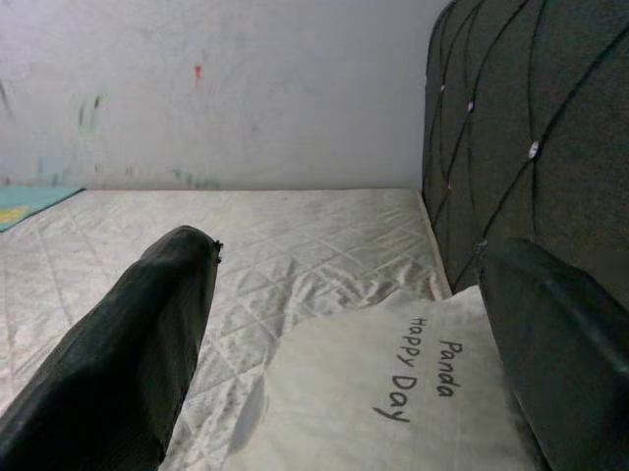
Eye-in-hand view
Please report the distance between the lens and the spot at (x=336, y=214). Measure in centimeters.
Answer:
111.0 centimeters.
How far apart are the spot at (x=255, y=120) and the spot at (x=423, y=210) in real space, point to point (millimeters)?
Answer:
588 millimeters.
